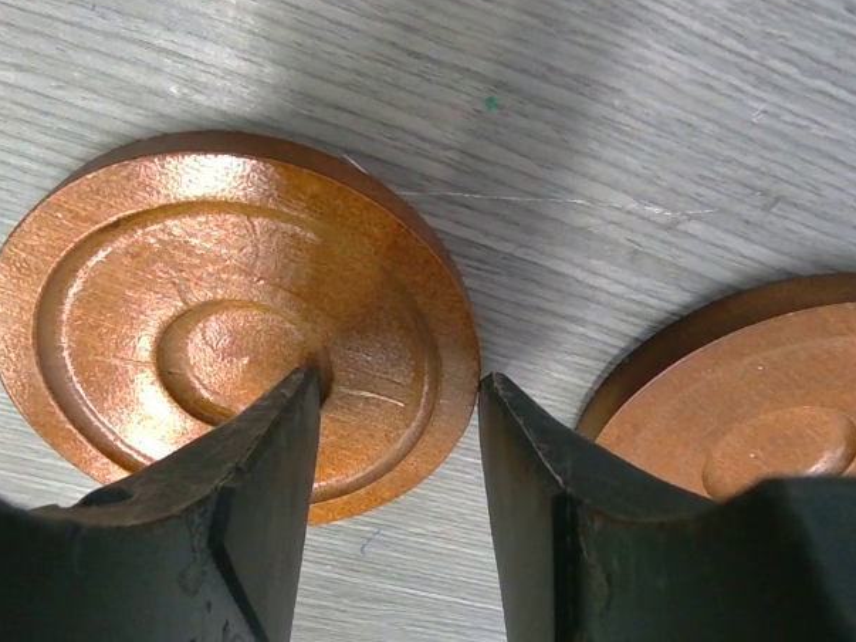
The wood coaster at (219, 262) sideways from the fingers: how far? left 3.6 centimetres
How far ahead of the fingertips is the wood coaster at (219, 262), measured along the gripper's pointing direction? 0.6 centimetres
